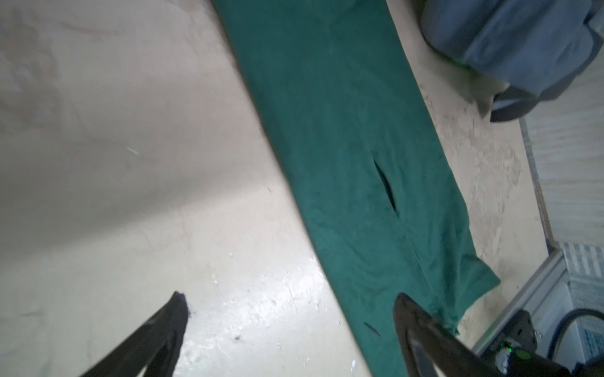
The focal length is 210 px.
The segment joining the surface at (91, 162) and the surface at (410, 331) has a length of 22.2 cm.
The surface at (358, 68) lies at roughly 26.1 cm from the camera.
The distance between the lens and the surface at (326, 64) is 23.9 cm.
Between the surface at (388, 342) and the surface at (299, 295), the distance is 13.3 cm.
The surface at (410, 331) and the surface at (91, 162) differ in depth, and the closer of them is the surface at (410, 331).
